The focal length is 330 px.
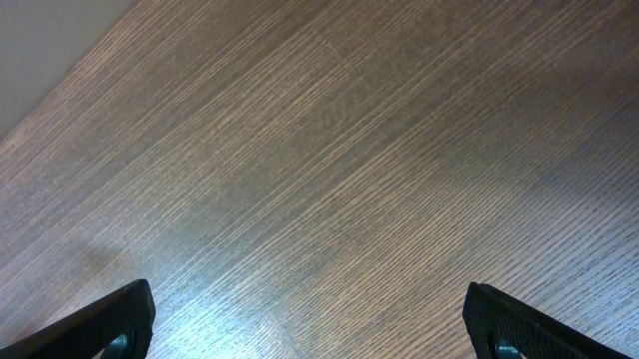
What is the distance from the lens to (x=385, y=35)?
25.1cm

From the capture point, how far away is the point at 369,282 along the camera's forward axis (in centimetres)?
23.2

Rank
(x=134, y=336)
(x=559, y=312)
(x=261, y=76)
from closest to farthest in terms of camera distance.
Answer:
(x=134, y=336)
(x=559, y=312)
(x=261, y=76)

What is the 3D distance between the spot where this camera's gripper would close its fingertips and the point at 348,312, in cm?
15.3

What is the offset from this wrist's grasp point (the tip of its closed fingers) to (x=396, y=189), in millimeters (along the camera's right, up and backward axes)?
(59, 26, -142)

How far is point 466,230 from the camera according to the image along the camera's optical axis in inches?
8.86

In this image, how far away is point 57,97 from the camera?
300 millimetres

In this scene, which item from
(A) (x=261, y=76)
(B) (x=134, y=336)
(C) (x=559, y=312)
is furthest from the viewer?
(A) (x=261, y=76)

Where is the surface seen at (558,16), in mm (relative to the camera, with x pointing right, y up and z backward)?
(174, 117, -231)

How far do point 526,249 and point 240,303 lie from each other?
0.208 meters

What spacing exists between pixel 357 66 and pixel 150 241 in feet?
0.723

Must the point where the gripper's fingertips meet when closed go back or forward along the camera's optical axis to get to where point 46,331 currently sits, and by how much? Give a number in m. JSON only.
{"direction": "back", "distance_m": 0.032}

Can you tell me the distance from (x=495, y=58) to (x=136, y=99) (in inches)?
11.61

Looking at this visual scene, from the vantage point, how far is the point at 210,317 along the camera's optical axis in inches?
9.84

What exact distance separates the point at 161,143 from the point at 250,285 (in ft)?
0.464

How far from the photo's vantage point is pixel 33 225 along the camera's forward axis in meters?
0.288

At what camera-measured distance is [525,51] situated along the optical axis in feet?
0.761

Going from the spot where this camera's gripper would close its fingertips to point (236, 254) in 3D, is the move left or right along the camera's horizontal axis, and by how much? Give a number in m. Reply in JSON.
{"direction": "left", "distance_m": 0.062}

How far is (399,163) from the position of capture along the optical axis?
23.9cm

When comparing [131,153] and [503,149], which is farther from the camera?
[131,153]

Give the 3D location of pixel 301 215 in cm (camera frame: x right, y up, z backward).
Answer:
(-1.2, -2.9, -24.7)

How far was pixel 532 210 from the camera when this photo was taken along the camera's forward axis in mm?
219

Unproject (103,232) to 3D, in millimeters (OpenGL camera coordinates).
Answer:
(-182, -47, -275)

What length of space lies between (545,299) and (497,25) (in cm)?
19.6

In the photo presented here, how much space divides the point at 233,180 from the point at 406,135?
0.139m

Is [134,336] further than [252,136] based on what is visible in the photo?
No
